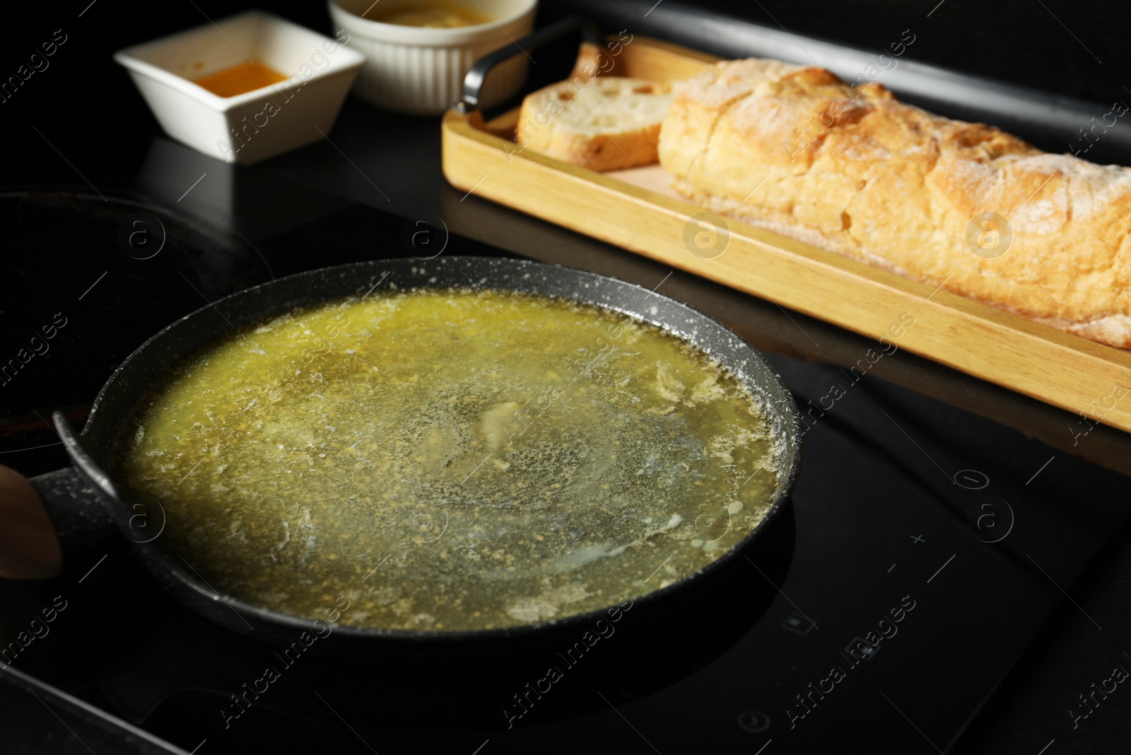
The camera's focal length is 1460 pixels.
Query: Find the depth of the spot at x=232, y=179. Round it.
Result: approx. 29 in
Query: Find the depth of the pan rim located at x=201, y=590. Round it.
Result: approx. 18 in
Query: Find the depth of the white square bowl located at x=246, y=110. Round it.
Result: approx. 28 in
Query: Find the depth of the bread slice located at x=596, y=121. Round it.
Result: approx. 29 in
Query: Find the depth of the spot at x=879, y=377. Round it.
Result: approx. 24 in
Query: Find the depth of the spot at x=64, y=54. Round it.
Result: approx. 30 in
